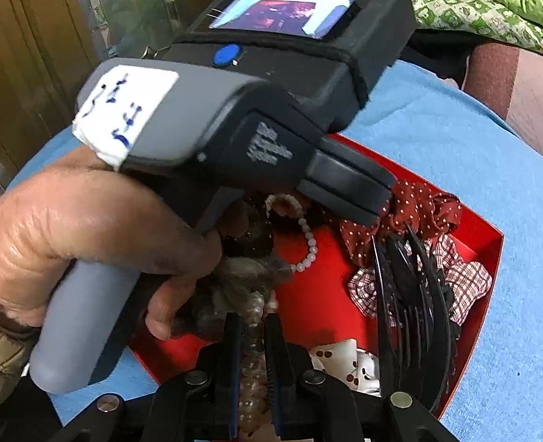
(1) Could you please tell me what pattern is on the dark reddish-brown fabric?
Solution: It has a pattern of small pale dots.
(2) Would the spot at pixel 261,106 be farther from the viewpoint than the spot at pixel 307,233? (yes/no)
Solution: no
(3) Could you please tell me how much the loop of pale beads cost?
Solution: I'm sorry, but the photo doesn't show what the beaded loop cost.
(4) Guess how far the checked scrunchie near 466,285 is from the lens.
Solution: approximately 0.143 metres
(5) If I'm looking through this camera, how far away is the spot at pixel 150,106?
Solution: approximately 0.054 metres
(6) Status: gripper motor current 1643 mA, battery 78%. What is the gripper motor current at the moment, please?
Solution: 1643 mA
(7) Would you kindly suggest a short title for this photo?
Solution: Sorting accessories in a red tray
